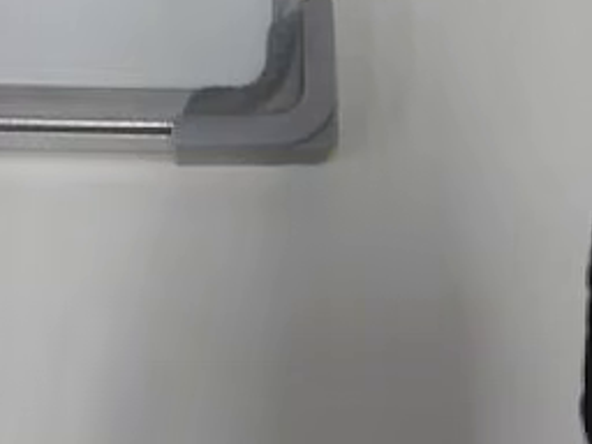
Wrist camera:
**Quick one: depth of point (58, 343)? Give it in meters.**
0.317 m.

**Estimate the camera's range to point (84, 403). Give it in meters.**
0.313 m.

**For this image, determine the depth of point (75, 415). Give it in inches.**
12.3 in.

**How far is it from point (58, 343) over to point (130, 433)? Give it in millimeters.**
31 mm.

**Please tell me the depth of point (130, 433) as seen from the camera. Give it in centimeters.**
31.1 cm.

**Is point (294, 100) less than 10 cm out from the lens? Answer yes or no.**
No.

